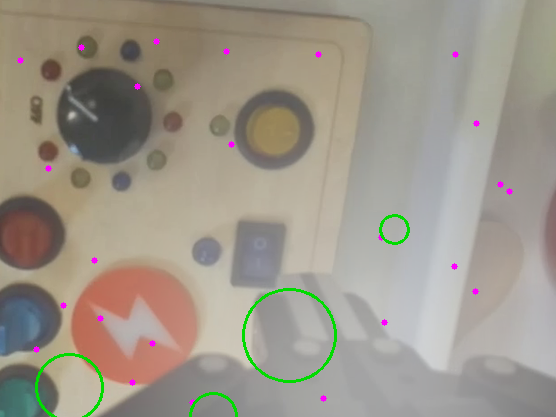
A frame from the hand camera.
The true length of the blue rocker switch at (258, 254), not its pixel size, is 0.8in.
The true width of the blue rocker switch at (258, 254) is 0.6in.
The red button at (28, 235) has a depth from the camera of 7.7in.
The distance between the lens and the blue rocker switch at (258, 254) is 7.9in.
